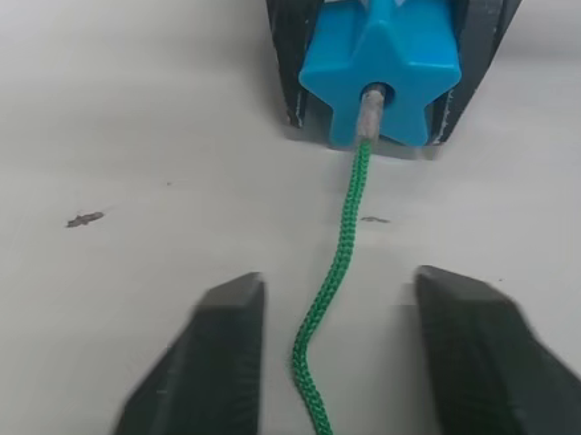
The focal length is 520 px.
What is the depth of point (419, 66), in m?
0.104
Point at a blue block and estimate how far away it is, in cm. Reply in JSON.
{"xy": [390, 36], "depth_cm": 10.1}
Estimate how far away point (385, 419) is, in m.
0.092
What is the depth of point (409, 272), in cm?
10.9
